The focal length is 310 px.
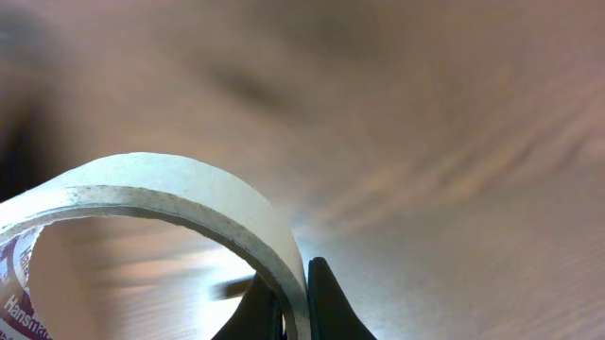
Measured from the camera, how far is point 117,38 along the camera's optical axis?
10.75 inches

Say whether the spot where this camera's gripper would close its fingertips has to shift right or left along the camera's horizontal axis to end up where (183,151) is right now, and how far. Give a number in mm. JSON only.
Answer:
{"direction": "left", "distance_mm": 104}

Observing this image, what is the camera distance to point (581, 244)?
268mm

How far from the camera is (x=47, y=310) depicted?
0.285 meters

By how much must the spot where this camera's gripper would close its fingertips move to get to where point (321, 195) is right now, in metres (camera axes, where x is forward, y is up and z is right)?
(0.179, 0.011, 0.020)

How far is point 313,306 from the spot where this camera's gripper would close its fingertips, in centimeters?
3.2

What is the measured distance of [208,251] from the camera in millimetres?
278

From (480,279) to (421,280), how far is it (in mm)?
53

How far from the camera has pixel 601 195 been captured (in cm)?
26.6

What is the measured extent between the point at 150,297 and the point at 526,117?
0.374 m

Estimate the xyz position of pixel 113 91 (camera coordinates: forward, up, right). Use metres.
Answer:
(0.275, 0.070, -0.168)

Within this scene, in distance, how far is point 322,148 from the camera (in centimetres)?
27.2

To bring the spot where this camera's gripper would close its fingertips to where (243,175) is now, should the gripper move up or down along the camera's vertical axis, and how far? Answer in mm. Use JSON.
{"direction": "up", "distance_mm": 29}

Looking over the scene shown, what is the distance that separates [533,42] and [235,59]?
25.9cm

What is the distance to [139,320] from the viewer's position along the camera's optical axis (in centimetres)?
28.3

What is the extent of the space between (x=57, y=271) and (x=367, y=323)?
0.290 m

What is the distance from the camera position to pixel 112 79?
0.275 metres

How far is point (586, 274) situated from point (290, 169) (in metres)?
0.278

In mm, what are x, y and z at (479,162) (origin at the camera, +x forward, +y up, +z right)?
(268, 5, 158)

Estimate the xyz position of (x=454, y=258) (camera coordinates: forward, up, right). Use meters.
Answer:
(0.272, -0.080, 0.138)

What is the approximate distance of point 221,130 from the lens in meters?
0.274

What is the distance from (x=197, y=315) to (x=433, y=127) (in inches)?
10.75
